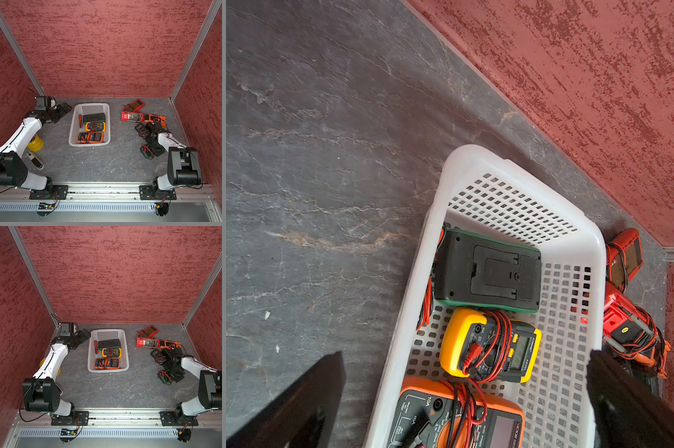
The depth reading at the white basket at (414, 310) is 180 millimetres.
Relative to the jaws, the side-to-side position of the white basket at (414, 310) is 35 millimetres left.
